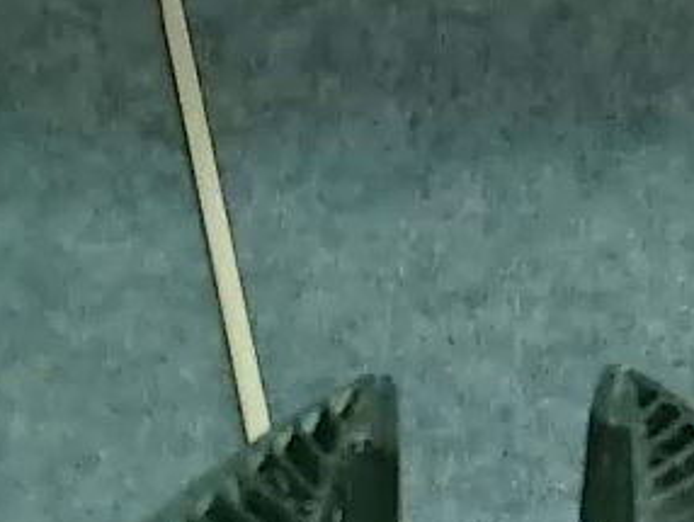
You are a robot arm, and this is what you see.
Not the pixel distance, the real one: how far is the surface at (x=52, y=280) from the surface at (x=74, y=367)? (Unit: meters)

0.023 m

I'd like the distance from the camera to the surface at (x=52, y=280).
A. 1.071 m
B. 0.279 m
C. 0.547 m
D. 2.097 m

B.

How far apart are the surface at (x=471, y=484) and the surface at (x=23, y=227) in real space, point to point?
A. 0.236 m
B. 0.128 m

B.

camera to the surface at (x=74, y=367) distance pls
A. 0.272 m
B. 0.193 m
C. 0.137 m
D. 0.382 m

A.

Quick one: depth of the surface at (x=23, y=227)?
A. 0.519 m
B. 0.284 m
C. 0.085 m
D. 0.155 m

B.

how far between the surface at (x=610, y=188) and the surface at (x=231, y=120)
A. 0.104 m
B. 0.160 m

A.

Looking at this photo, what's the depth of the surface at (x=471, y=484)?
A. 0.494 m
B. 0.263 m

B.

